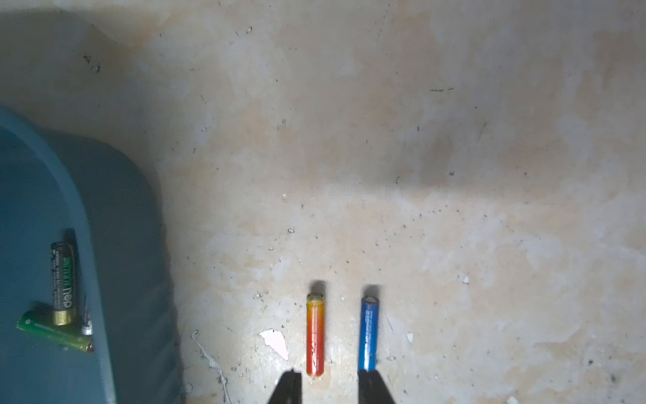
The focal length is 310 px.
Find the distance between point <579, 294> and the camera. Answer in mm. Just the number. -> 175
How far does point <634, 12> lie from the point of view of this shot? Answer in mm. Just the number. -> 163
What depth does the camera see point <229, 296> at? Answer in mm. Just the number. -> 178
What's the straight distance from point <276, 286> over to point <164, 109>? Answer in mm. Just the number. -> 110
